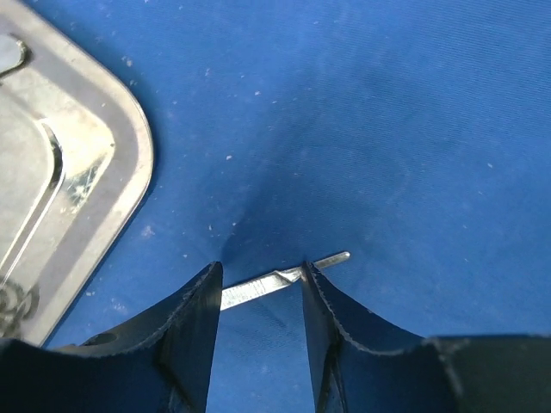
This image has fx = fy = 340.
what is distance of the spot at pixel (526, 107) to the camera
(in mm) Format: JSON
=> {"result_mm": 127}
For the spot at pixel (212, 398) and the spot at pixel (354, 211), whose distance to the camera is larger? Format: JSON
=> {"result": "spot at pixel (212, 398)"}
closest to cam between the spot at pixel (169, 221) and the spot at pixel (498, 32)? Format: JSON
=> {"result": "spot at pixel (498, 32)"}
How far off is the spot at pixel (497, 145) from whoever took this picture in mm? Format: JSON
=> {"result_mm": 132}
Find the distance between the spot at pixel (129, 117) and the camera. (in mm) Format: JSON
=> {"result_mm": 136}
